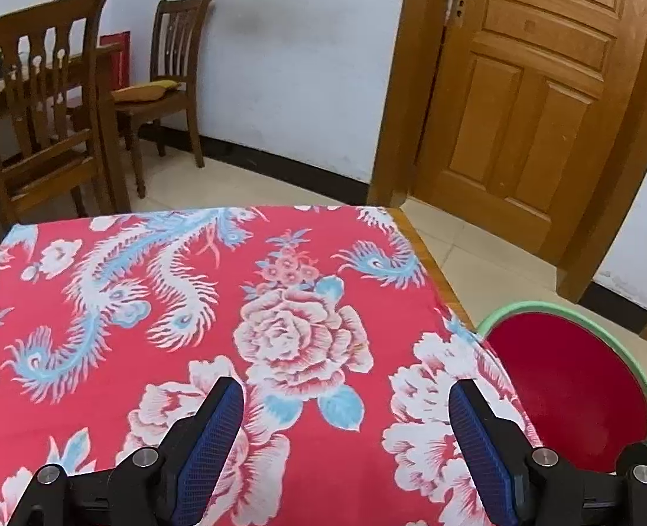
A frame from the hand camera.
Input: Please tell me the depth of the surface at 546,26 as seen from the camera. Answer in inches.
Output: 38.5in
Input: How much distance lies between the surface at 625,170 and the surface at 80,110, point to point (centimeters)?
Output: 176.5cm
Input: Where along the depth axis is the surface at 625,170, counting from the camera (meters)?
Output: 0.890m
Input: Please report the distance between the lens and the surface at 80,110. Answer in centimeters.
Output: 87.4cm
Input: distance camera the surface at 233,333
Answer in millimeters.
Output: 296mm
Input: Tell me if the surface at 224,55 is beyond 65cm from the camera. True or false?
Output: true
